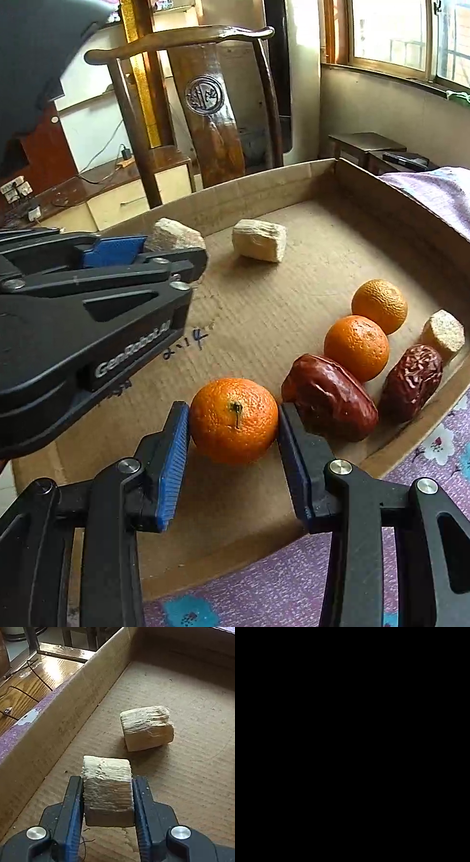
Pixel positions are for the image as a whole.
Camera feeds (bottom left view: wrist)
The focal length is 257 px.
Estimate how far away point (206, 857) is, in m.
0.066
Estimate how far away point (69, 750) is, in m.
0.178
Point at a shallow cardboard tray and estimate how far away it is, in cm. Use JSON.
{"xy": [192, 627], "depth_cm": 22.6}
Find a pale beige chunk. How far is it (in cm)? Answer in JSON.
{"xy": [108, 790], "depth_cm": 10.4}
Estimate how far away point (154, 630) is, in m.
0.245
